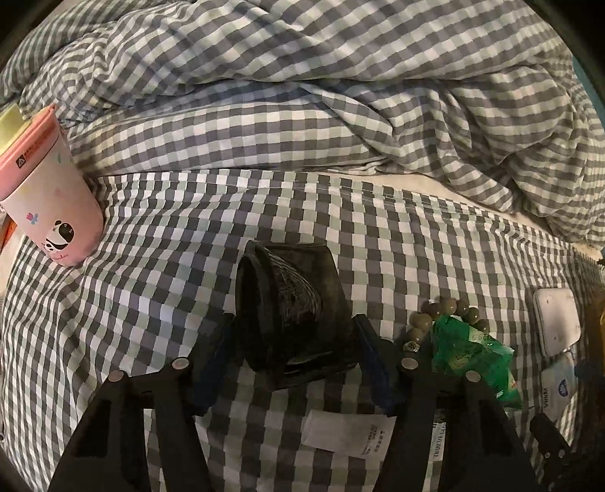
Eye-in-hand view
<question>what is distance of the green wrapper at (472, 359) to the camera
In millimeters, please. Leave out the unit.</question>
<answer>87</answer>
<question>What is the distance between the camera and the paper slip at (340, 435), in millimeters? Leave out the unit.</question>
<answer>85</answer>
<question>please estimate depth for the surface at (385, 93)
In millimeters, please. Leave out the unit.</question>
<answer>145</answer>
<question>Give me the range from the camera to the surface at (128, 261). In millimeters, please. Leave out the unit.</question>
<answer>145</answer>
<question>Measure the paper slip at (340, 435) to the surface at (385, 93), straight line. In millimeters, please. Leave out the unit.</question>
<answer>232</answer>
